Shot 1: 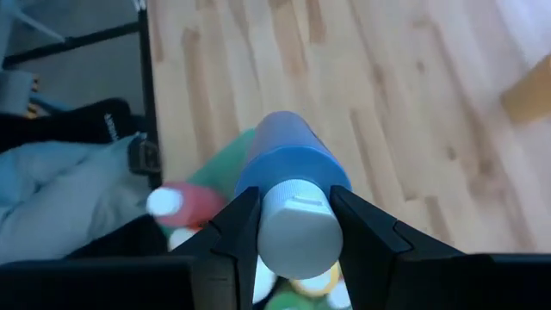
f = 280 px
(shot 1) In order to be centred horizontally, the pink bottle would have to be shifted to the right.
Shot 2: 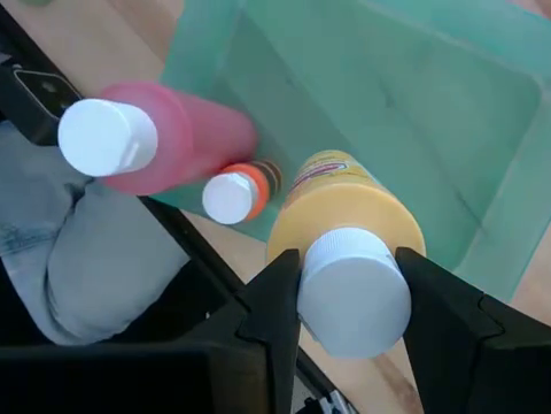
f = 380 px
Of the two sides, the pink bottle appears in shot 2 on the left.
